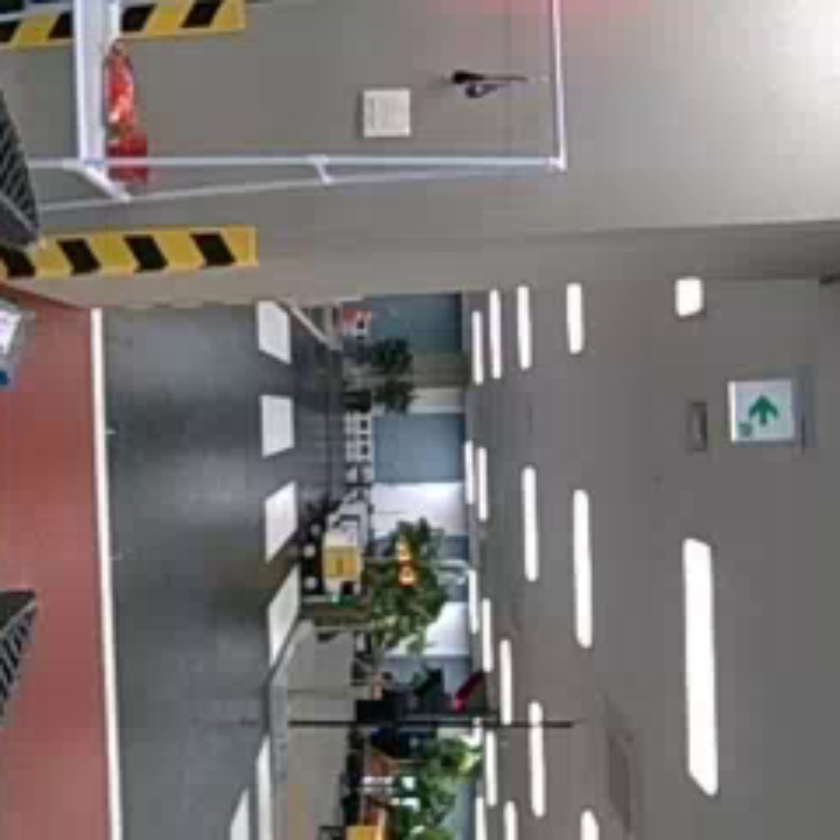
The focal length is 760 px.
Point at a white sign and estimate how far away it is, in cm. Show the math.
Pixel: (764, 397)
Opposite edges: (733, 411), (796, 411)
Apparent size = 796 - 733 = 63 px
True size ≈ 22.6 cm
Depth = focal length * true size / apparent size = 760 * 22.6 / 63 = 272.6 cm
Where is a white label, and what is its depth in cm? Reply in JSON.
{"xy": [386, 103], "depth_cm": 198.3}
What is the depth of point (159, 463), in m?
3.773
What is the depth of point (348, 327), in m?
12.058
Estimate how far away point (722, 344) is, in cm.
348.9
